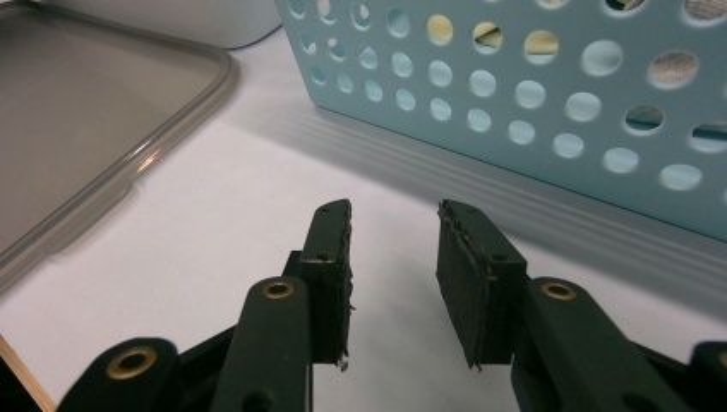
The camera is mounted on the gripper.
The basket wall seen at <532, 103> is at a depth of 114 millimetres.
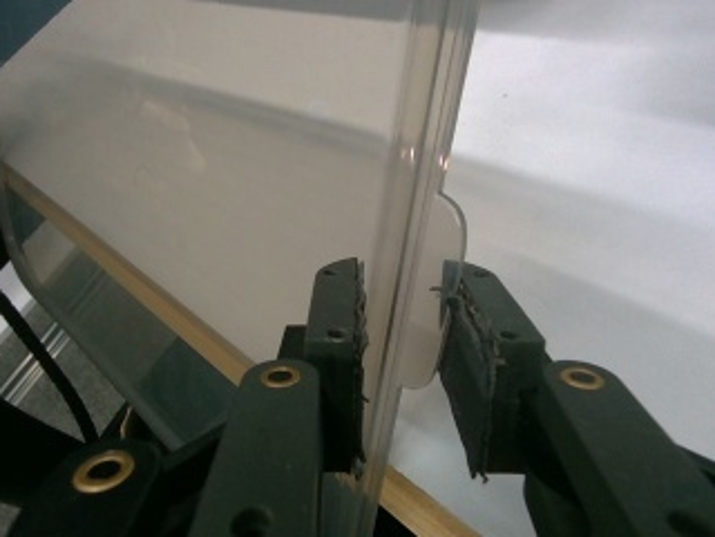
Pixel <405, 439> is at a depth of 121 millimetres.
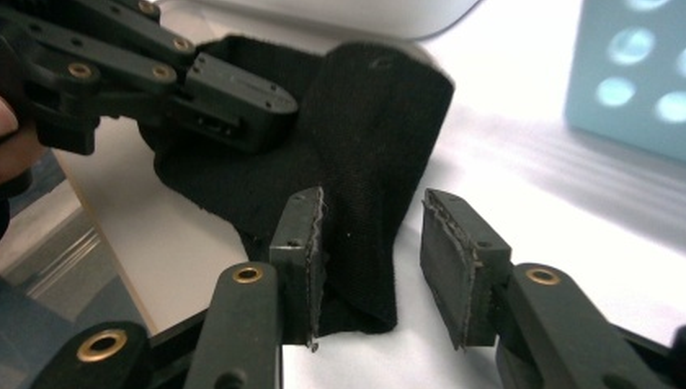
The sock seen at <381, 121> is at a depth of 97 millimetres.
